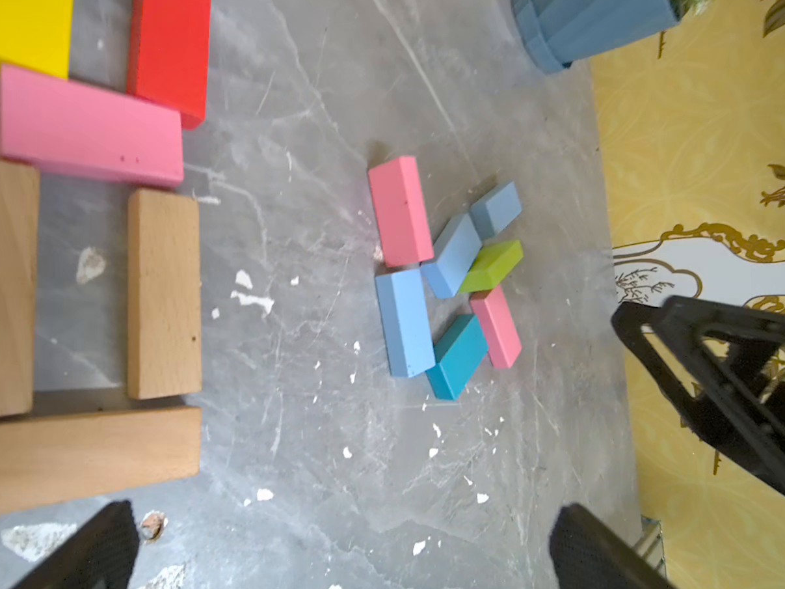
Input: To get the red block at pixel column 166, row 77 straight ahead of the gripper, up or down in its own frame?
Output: Up.
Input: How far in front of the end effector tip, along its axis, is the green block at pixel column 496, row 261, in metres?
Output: 0.228 metres.
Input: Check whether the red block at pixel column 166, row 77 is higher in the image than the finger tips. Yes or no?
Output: Yes.
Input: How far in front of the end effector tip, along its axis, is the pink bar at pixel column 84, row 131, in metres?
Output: 0.100 metres.
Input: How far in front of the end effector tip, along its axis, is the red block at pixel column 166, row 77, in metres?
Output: 0.135 metres.
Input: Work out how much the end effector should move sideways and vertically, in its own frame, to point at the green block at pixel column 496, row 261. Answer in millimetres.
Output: Right 116 millimetres, down 46 millimetres.
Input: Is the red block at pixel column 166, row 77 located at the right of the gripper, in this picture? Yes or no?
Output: No.
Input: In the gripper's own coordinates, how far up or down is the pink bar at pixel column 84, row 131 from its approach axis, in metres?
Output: Up 0.061 metres.
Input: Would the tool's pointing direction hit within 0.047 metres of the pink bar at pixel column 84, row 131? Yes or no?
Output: No.
